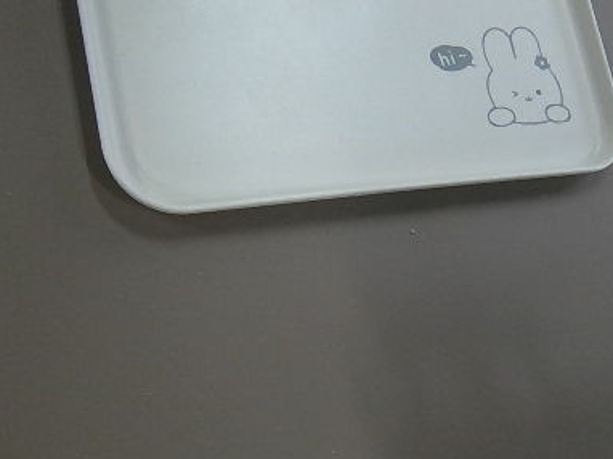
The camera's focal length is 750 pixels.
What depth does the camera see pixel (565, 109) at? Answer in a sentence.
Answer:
From the lens, pixel (565, 109) is about 0.455 m away.
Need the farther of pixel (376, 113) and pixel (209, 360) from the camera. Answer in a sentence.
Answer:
From the camera's viewpoint, the farther of pixel (376, 113) and pixel (209, 360) is pixel (376, 113).
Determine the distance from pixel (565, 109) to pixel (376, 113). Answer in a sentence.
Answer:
The straight-line distance between pixel (565, 109) and pixel (376, 113) is 0.129 m.
